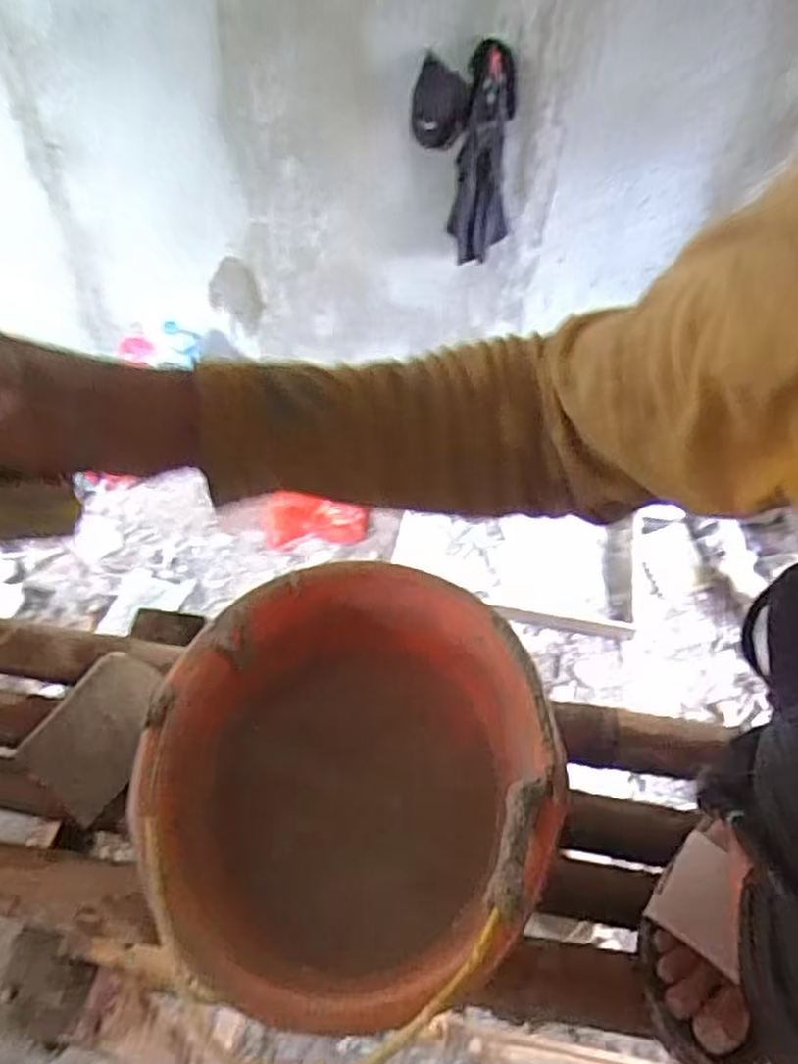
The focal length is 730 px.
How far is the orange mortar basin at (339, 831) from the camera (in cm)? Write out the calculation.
Opposite edges: (351, 561), (351, 1033)
True size ≈ 31.7 cm
Size in the image = 1033 − 561 = 472 px
Depth = focal length × true size / size in the image = 730 × 31.7 / 472 = 49.0 cm
